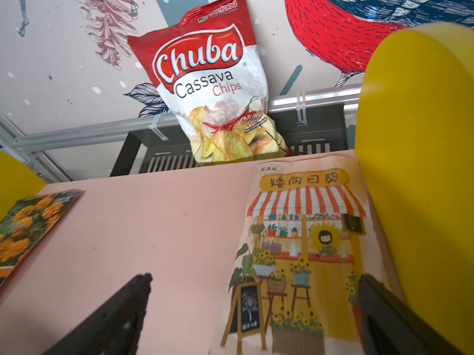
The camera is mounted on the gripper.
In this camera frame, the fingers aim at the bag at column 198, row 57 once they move up.
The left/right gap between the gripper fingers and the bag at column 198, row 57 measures 0.076m left.
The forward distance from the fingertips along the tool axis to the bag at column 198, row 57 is 0.261m.
